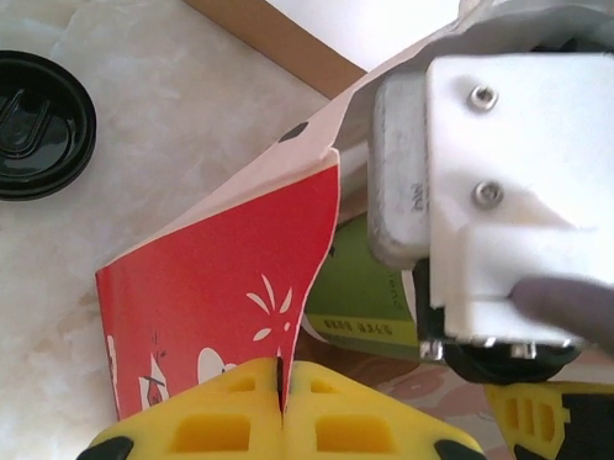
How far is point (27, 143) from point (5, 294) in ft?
0.304

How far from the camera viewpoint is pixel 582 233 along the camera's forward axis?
0.083 meters

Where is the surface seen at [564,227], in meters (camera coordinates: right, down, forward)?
(0.043, 0.000, 0.083)

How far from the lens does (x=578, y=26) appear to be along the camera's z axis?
0.396ft

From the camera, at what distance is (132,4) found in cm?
34.9

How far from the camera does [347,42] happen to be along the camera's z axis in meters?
0.365

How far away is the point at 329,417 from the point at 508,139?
6.1cm

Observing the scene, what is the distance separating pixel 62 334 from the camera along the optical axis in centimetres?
29.4

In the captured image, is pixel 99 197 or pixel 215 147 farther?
pixel 215 147

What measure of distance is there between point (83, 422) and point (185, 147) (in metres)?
0.193

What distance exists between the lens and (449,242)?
3.53 inches

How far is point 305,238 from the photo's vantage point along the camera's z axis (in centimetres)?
8.9

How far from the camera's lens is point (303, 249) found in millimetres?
90

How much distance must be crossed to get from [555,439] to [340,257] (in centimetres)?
10.6

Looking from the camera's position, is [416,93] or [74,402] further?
[74,402]

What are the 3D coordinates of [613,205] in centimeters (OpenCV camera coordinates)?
(5.5, -0.4, 8.9)

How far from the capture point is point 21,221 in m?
0.294

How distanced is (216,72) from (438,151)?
0.309m

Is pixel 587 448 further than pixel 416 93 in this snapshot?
Yes

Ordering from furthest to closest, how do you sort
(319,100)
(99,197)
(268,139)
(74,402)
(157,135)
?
(319,100)
(268,139)
(157,135)
(99,197)
(74,402)

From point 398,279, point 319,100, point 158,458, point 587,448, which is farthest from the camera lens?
point 319,100

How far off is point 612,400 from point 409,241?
0.233ft

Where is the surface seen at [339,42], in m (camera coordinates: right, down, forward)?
(0.025, -0.141, 0.361)
